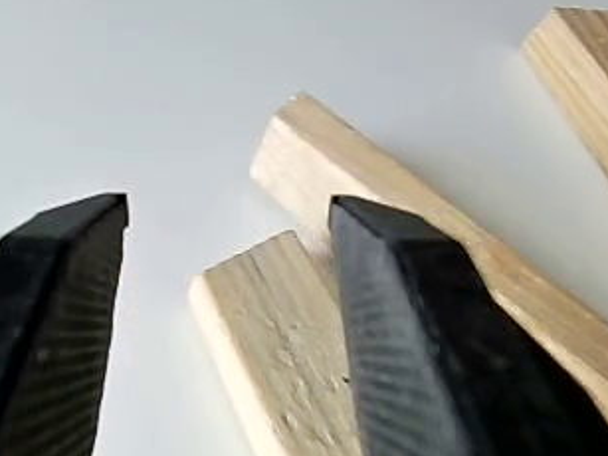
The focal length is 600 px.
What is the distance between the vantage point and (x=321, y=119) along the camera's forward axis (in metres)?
0.212

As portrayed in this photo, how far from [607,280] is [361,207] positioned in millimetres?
170

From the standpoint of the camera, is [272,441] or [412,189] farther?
[412,189]

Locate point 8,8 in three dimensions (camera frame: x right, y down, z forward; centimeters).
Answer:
(-13.4, -10.0, 25.5)

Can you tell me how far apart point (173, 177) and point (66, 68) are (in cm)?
7.4

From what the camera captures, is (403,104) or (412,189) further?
(403,104)

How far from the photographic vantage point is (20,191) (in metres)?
0.200

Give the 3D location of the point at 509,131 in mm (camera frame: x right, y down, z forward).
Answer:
(90, -43, 276)

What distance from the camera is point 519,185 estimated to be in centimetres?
25.6

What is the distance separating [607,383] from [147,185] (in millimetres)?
152

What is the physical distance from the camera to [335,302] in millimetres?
178

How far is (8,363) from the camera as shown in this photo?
0.058 meters

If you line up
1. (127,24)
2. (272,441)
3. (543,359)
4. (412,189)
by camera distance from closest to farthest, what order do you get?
(543,359) → (272,441) → (412,189) → (127,24)

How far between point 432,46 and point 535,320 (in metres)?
0.179

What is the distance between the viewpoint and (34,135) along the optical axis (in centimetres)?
21.6

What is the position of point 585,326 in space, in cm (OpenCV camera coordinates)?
(7.4, 2.6, 17.1)

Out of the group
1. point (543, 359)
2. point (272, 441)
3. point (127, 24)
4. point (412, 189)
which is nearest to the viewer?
point (543, 359)

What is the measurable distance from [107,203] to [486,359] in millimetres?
57

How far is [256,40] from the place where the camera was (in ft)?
0.916

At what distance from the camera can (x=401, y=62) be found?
0.291 meters

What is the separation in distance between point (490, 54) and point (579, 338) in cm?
18.5

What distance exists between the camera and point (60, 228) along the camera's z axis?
76 mm

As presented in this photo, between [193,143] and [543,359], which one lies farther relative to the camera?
[193,143]
